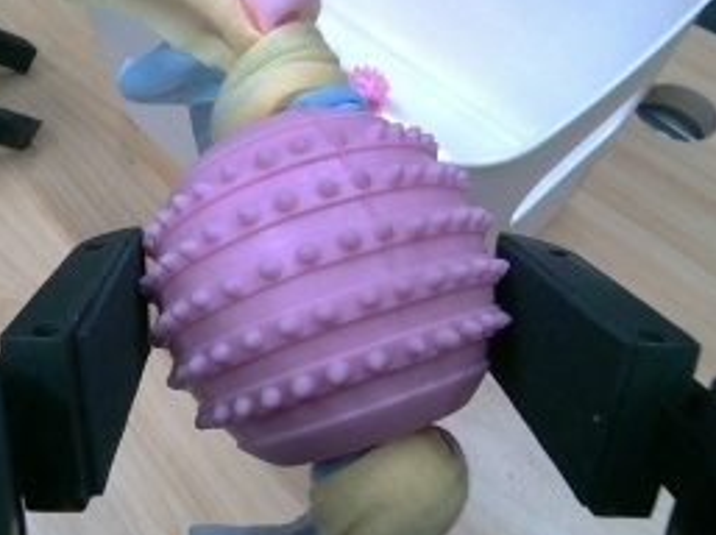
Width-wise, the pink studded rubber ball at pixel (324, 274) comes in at 5.1 cm.
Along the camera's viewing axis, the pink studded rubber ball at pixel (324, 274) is 7.8 cm out.
